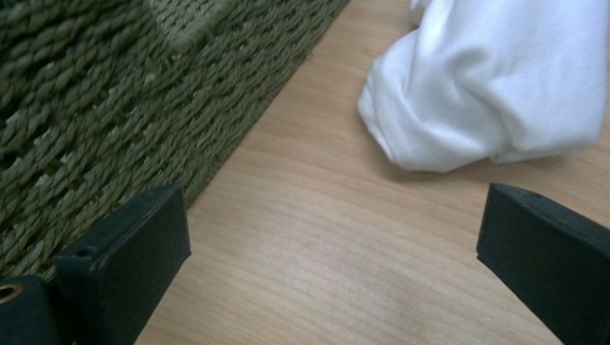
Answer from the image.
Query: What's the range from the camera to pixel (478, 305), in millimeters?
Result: 136 millimeters
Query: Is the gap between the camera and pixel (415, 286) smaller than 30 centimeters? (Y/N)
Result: Y
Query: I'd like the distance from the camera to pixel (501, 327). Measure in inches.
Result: 5 inches
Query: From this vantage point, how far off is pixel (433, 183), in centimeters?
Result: 17 centimeters
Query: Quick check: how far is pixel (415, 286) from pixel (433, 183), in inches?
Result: 2 inches
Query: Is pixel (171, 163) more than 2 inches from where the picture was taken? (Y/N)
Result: Y
